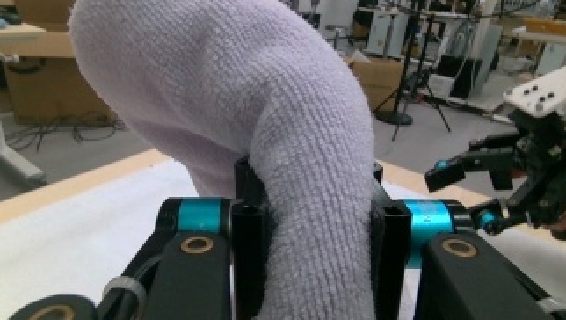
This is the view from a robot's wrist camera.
- deeper of the surface at [222, 50] and the surface at [531, 23]: The surface at [531, 23]
- the surface at [20, 13] → the surface at [65, 160] length: 3.1 feet
- measured depth of the surface at [65, 160]: 5.8 feet
- the surface at [71, 220] depth estimate: 1.2 feet
- viewer distance to the surface at [375, 25]: 13.0 feet
- estimated depth of the surface at [273, 232]: 0.3 feet
